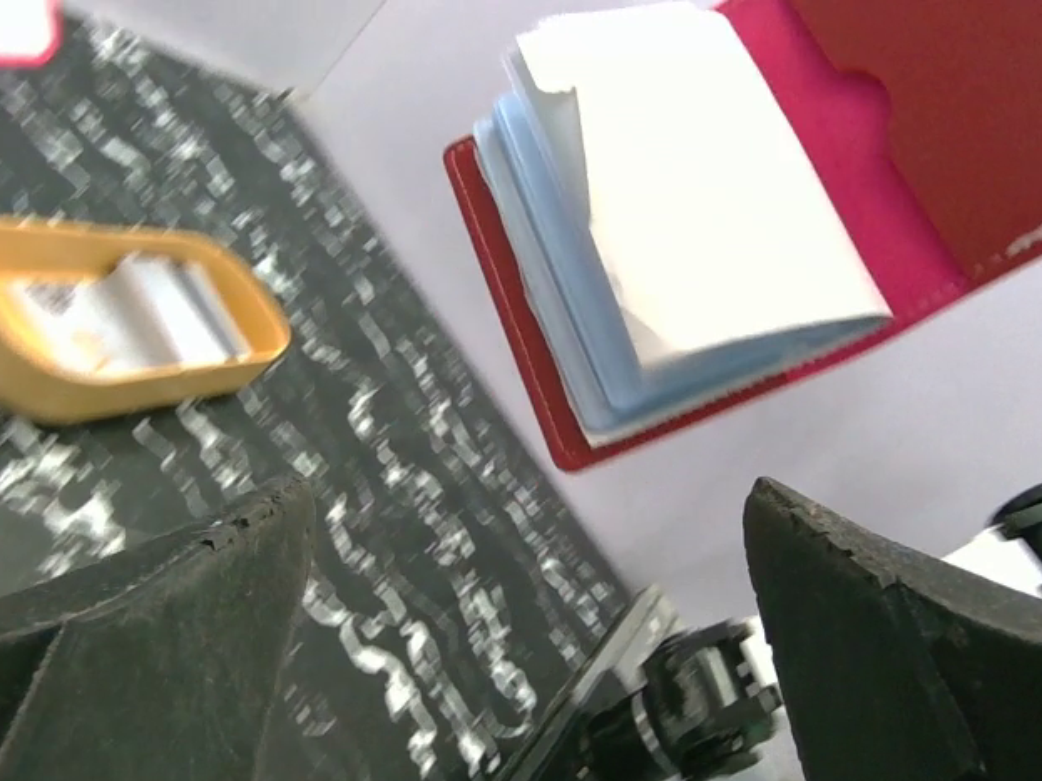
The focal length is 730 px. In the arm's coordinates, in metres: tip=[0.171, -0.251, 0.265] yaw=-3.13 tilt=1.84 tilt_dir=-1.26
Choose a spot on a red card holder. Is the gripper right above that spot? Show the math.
Red card holder: at (997, 121)
Spot straight below the gripper: below the image
Error right in the image ≈ 0.015 m
Error up in the image ≈ 0.036 m
Image right, in the arm's axes = (cos(yaw), sin(yaw)) = (cos(-3.13), sin(-3.13)) = (-1.000, -0.012)
Image up, in the arm's axes = (-sin(yaw), cos(yaw)) = (0.012, -1.000)
Move = error right × image right + error up × image up = 0.015 × (-1.000, -0.012) + 0.036 × (0.012, -1.000) = (-0.015, -0.036) m
New position = tip + move = (0.171, -0.251) + (-0.015, -0.036) = (0.156, -0.287) m
Distance to move = √((-0.015)² + (-0.036)²) = 0.039 m
Lined up (within 0.02 m)? 0.039 ≥ 0.02, so no
